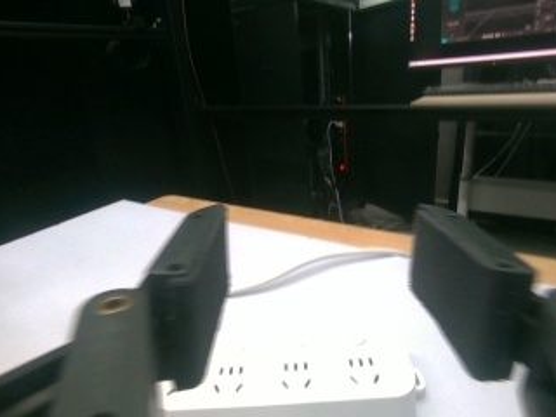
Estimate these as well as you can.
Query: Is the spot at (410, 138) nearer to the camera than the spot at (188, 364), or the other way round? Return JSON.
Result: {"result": "spot at (188, 364)"}
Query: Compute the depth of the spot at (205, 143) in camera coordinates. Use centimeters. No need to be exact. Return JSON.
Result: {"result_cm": 158}
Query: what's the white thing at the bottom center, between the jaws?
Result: a power strip
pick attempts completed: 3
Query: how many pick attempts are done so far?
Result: 3 pick attempts
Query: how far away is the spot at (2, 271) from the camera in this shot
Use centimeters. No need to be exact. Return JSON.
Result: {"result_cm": 46}
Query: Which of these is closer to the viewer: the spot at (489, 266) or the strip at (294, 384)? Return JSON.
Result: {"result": "spot at (489, 266)"}
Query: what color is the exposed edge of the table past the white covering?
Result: orange-tan, like wood
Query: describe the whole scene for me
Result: Two black gripper jaws are open over a white-covered table, with a white power strip between them and a grey cable behind it. The background is mostly dark, with a small red light near some cables. Part of a lit monitor shows at the top right.
